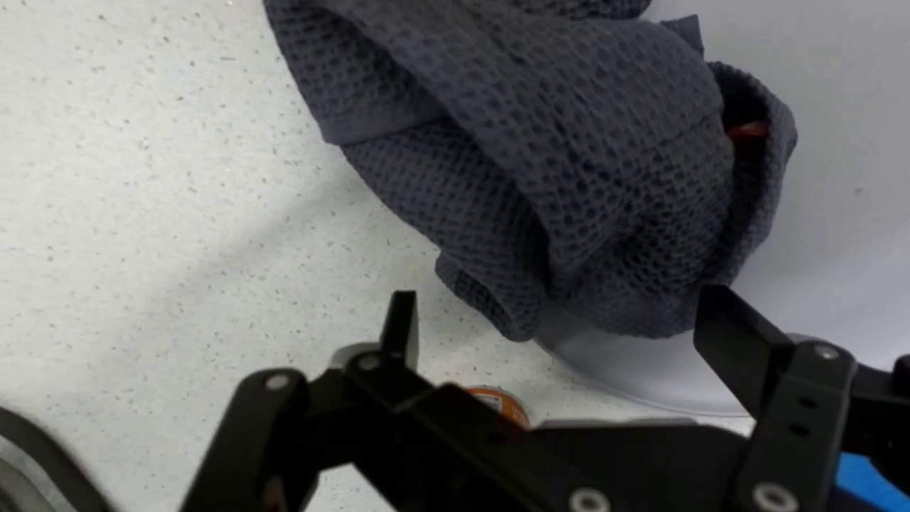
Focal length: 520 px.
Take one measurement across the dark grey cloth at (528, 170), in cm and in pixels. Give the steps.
Real span ~ 14.5 cm
Edges: (356, 170), (785, 170)
Span in pixels = 785 - 356 = 429 px
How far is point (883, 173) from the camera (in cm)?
22.4
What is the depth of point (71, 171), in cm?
25.6
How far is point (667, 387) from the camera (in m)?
0.269
